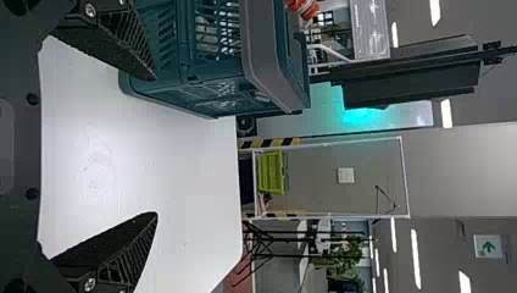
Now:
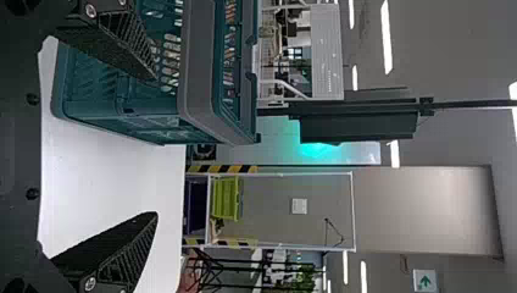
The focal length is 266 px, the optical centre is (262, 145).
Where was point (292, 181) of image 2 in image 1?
[336, 150]
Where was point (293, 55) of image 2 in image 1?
[323, 21]
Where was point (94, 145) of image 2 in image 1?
[158, 120]
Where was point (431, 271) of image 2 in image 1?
[494, 237]
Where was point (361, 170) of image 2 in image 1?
[411, 133]
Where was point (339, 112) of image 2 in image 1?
[388, 71]
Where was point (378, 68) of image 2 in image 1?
[424, 20]
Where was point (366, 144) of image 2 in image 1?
[415, 105]
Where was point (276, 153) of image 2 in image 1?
[317, 123]
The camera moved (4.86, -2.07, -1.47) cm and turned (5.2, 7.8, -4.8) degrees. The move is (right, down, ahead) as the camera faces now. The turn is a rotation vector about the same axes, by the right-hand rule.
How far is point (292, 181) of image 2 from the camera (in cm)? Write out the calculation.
Match in image 1: (336, 150)
Lens distortion: small
Corrected for the turn = (336, 150) rotated by (-5.2, -7.8, 4.8) degrees = (297, 178)
Parallax in x = 297 - 292 = 5 px, too small to triangulate
Depth by eye ≈ 232.2 cm
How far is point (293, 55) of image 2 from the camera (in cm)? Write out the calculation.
Match in image 1: (323, 21)
Lens distortion: small
Corrected for the turn = (323, 21) rotated by (-5.2, -7.8, 4.8) degrees = (293, 55)
Parallax in x = 293 - 293 = 0 px, too small to triangulate
Depth by eye ≈ 892.9 cm
